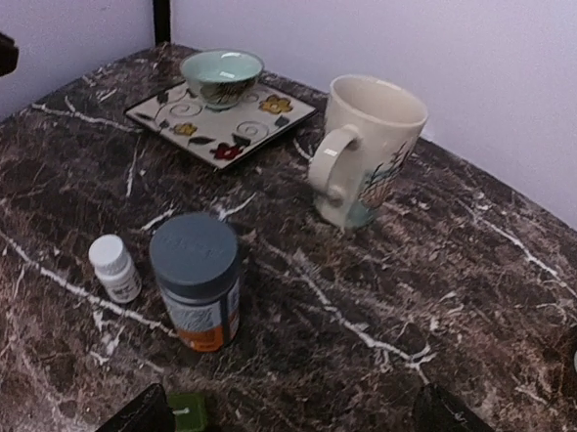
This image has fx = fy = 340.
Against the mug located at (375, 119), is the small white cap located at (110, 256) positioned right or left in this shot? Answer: Left
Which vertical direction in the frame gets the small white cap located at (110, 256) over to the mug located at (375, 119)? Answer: Up
